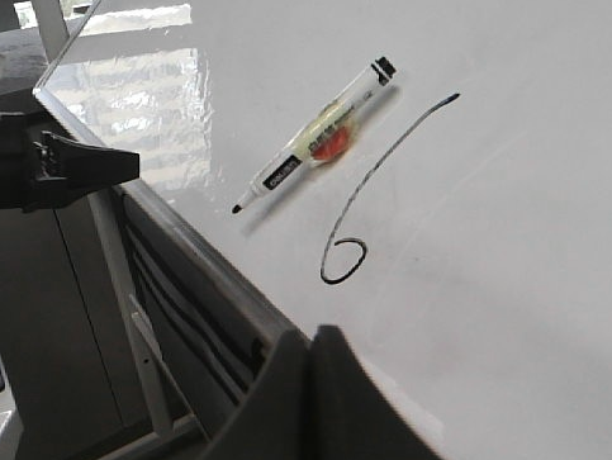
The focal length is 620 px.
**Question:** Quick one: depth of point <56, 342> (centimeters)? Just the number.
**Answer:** 119

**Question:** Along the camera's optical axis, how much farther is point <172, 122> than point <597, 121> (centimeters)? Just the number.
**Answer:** 29

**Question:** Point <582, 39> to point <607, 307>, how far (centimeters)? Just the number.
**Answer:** 14

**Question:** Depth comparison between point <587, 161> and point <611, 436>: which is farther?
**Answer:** point <587, 161>

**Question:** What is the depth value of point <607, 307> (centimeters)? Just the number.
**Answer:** 25

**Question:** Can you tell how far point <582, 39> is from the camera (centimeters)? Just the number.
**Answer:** 31

